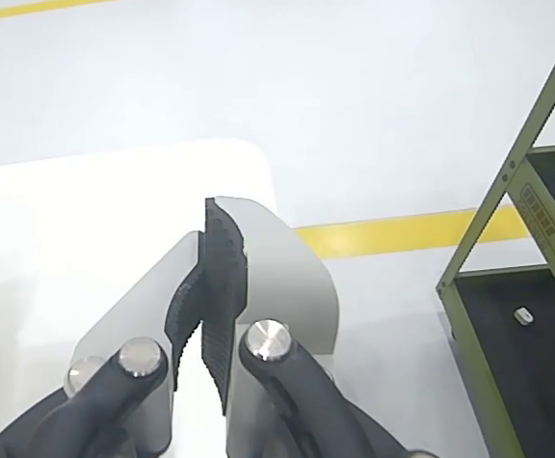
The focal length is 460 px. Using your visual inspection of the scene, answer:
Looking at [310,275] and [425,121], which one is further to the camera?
[425,121]

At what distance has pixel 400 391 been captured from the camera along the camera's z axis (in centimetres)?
94.5

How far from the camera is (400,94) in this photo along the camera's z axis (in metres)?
1.50

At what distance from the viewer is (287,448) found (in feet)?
0.27

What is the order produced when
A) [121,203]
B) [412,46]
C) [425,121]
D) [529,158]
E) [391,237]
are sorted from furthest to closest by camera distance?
[412,46]
[425,121]
[391,237]
[529,158]
[121,203]

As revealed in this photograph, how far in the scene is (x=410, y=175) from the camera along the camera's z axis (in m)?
1.30

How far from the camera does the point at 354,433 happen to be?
74mm

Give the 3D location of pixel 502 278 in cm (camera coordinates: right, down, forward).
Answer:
(42.0, 9.5, 92.4)

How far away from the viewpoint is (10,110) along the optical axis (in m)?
1.49

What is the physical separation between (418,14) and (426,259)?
1.09 m

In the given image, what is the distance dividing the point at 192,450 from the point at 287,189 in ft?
3.28

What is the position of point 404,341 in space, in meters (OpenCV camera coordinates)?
(0.260, 0.240, 1.010)

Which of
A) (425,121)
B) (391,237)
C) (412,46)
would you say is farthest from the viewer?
(412,46)

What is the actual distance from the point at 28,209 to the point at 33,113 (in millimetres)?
1257

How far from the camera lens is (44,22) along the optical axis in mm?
1820

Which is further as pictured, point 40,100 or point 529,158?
point 40,100

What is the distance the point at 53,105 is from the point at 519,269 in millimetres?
1441

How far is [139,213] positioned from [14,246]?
0.12 meters

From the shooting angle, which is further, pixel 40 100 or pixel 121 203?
pixel 40 100

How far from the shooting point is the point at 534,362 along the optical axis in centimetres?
83.8

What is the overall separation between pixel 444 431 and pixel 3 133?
1.50m

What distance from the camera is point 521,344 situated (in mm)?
857

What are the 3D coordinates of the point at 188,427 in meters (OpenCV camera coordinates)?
(-0.063, 0.138, 0.311)
